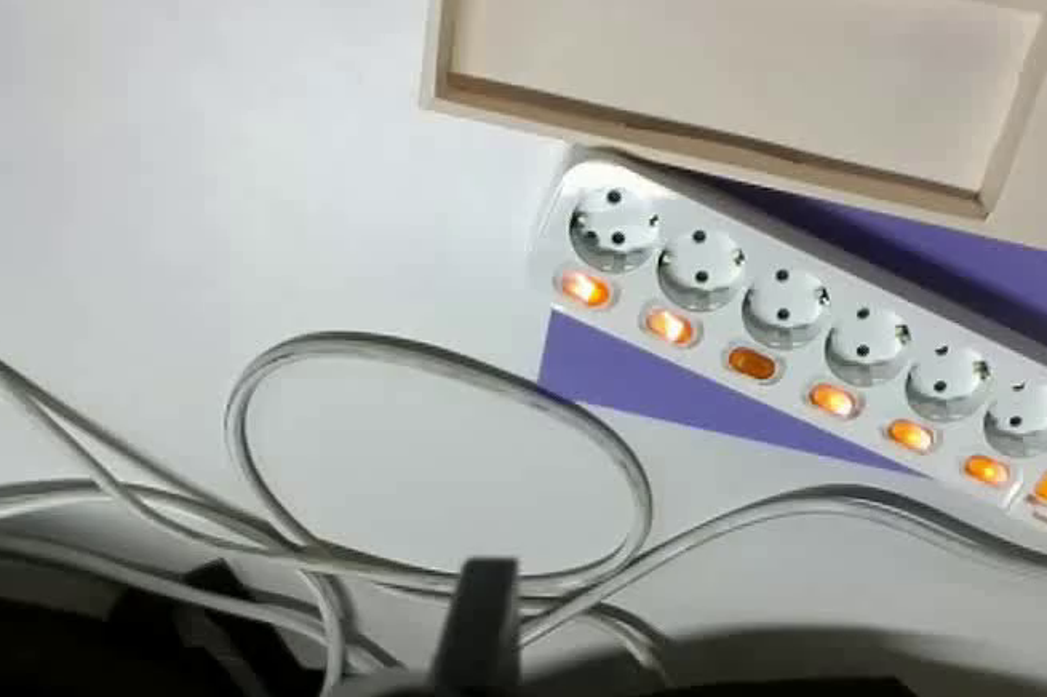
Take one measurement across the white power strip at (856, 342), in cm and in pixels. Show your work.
Actual span ≈ 7.8 cm
Opposite edges: (817, 425), (890, 273)
Span in the image = √((890 - 817)² + (425 - 273)²) = 169 px
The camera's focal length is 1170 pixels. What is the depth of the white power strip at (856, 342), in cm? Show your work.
Distance = focal length · actual span / span in the image = 1170 · 7.8 / 169 = 54.0 cm
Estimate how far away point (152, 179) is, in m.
0.545
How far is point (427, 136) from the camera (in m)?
0.529
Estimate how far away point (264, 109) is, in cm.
52.6
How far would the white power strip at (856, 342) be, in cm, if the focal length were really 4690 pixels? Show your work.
Distance = focal length · actual span / span in the image = 4690 · 7.8 / 169 = 216.5 cm
